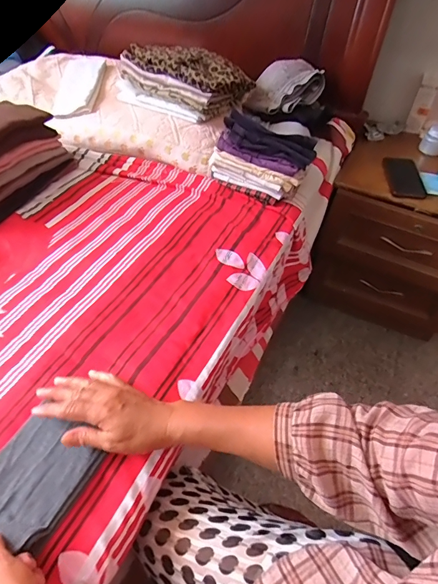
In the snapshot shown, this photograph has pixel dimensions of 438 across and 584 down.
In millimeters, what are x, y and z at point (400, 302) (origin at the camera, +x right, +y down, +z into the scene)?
(518, 29, 1085)

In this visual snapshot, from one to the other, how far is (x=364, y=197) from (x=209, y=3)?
703 mm

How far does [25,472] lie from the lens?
1.432ft

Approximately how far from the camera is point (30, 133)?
78.4 centimetres

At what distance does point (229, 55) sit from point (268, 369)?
3.010 feet

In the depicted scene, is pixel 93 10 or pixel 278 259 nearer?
pixel 278 259

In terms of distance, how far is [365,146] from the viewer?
1021 mm

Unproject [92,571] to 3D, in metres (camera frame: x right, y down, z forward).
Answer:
(-0.134, 0.294, 0.400)

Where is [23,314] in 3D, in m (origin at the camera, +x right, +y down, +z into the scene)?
(-0.308, 0.036, 0.598)

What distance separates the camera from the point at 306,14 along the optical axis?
911 mm

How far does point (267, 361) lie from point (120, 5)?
3.831ft

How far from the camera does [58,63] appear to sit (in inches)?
43.08

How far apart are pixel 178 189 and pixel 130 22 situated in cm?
75.4

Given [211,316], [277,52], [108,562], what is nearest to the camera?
[108,562]

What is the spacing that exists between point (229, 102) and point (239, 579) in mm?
890

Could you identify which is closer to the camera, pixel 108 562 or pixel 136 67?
pixel 108 562

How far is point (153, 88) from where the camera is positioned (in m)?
0.900

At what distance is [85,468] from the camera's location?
17.51 inches

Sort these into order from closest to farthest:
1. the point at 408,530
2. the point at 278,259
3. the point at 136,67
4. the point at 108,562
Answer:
the point at 408,530 < the point at 108,562 < the point at 278,259 < the point at 136,67

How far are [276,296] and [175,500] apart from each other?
0.446 m

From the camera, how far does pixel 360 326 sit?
1210 mm

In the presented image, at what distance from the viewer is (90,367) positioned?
1.773 ft

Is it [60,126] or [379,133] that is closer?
[60,126]
